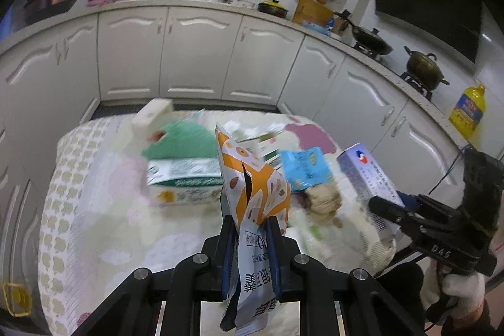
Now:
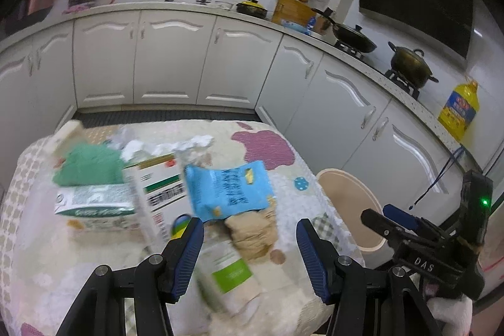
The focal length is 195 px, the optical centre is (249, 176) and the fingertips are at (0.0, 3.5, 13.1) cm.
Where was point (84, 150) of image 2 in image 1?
[187, 124]
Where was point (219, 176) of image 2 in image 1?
[295, 156]
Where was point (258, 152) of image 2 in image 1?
[308, 142]
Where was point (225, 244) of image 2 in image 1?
[302, 210]
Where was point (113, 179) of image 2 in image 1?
[210, 153]
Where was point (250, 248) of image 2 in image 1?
[322, 212]
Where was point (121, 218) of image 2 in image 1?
[223, 187]
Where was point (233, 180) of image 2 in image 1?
[303, 160]
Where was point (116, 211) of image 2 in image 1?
[221, 180]
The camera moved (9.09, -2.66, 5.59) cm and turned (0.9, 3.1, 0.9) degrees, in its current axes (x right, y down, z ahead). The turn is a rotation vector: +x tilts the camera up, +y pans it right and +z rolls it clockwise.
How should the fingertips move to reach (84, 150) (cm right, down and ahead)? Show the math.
Match in image 1: (187, 124)
Lens distortion: too large to triangulate
Depth ≈ 15.4 cm
Right of the camera ≈ -18.1 cm
Down from the camera ≈ -2.8 cm
From the fingertips = (right, down, depth) − fingertips = (-18.1, -2.8, 15.4) − (0.0, 3.5, 13.1) = (-18.1, -6.3, 2.3) cm
Would closing now pinch that exact spot? no
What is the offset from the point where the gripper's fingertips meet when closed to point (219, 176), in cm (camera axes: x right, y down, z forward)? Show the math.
Match in image 1: (295, 156)
Lens distortion: small
Corrected for the turn = (295, 156) rotated by (-0.9, -3.1, -0.9) degrees = (284, 159)
Disparity in x = 284 − 219 = 65 px
Pixels from centre = 284 − 249 = 35 px
Depth = (focal length × move right − pixels from centre × move ahead) ÷ disparity = (195 × 9.09 − 35 × 5.59) ÷ 65 = (1772.55 − 195.65) ÷ 65 = 1576.9 ÷ 65 = 24.3 cm
Right of the camera = (x − centre x) × depth ÷ focal length = (219 − 249) × 24.3 ÷ 195 = -3.7 cm
Down from the camera = (y − centre y) × depth ÷ focal length = (176 − 176) × 24.3 ÷ 195 = 0.0 cm
From the fingertips = (right, down, depth) − fingertips = (-3.7, 0.0, 24.3) − (0.0, 3.5, 13.1) = (-3.7, -3.5, 11.2) cm
Would closing now pinch that exact spot? no
